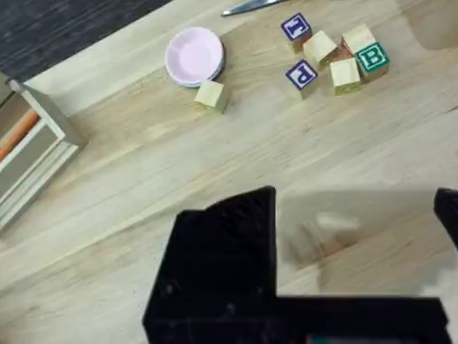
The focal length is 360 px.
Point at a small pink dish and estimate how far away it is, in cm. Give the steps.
Pixel: (195, 51)
Opposite edges: (168, 71), (220, 41)
Span in pixels = √((220 - 168)² + (71 - 41)²) = 60 px
True span ≈ 8.0 cm
Depth = focal length · true span / span in pixels = 360 · 8.0 / 60 = 48.0 cm
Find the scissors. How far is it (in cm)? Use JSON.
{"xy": [253, 5], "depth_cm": 47.9}
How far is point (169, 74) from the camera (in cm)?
49.2
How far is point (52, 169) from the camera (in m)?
0.487
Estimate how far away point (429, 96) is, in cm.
42.0
